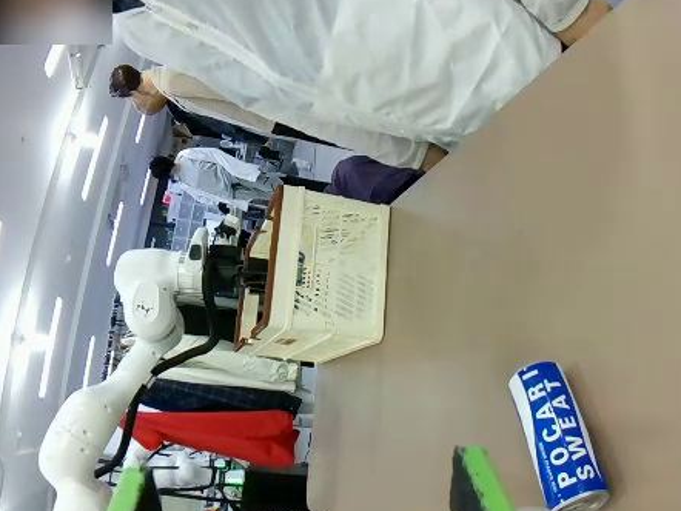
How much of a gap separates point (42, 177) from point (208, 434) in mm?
3402

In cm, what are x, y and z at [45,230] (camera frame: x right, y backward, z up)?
(-273.6, -467.4, 27.5)

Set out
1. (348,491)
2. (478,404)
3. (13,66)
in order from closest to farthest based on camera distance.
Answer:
(478,404) < (348,491) < (13,66)

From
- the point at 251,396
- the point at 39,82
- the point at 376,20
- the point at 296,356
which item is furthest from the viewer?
the point at 39,82

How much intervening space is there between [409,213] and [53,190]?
15.871 feet

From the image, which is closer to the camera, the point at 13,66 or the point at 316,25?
the point at 316,25

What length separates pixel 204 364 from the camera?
2.097 m

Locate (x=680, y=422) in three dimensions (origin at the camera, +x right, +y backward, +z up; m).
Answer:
(0.245, -0.334, -0.114)

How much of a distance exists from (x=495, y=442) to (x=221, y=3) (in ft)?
2.026

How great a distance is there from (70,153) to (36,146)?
852 millimetres

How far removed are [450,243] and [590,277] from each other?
0.296 metres

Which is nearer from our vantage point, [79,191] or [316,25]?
[316,25]

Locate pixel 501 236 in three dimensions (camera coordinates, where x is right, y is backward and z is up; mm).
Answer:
(187, -629, 24)

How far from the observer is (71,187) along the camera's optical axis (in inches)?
200.09

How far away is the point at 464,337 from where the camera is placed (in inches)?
26.32

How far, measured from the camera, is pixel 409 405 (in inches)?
30.70

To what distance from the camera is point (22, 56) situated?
342.1 centimetres

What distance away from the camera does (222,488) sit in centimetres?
309.4

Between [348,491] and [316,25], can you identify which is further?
[348,491]

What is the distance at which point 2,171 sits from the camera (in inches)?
135.45

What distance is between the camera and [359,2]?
2.164 ft

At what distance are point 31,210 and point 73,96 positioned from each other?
137.5 cm

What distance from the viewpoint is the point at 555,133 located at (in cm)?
55.2
